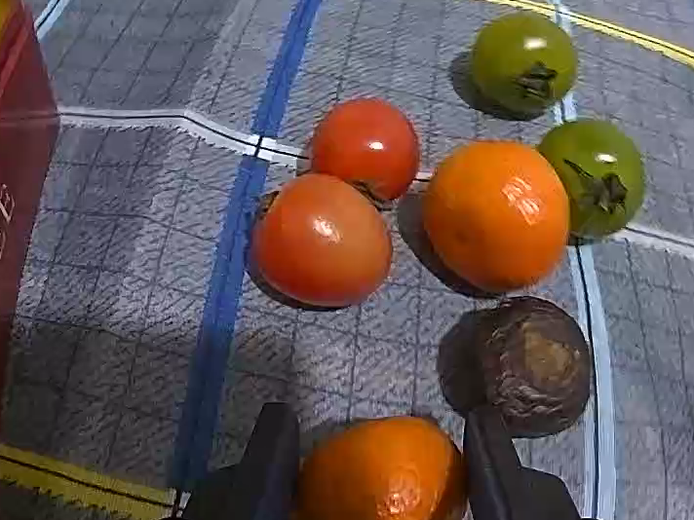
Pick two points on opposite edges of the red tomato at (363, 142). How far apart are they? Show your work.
True size ≈ 3.0 cm
Edge pixels: (319, 122), (418, 167)
Size in the image = √((418 - 319)² + (167 - 122)²) = 109 px
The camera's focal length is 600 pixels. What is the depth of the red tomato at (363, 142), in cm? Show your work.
Distance from the camera = focal length · true size / size in the image = 600 · 3.0 / 109 = 16.5 cm
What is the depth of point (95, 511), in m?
0.119
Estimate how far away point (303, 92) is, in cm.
19.4
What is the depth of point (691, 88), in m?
0.243
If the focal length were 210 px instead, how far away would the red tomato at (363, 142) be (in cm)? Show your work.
Distance from the camera = focal length · true size / size in the image = 210 · 3.0 / 109 = 5.8 cm
